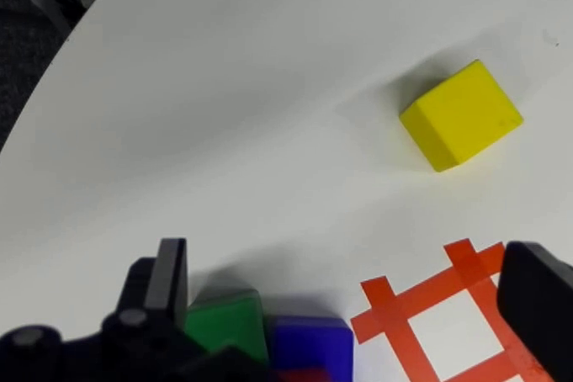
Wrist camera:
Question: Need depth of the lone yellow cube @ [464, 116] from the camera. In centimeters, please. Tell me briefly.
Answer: Measured from the camera, the lone yellow cube @ [464, 116] is 36.2 centimeters away.

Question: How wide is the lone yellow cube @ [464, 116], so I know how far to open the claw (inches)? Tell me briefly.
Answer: The width of the lone yellow cube @ [464, 116] is 2.6 inches.

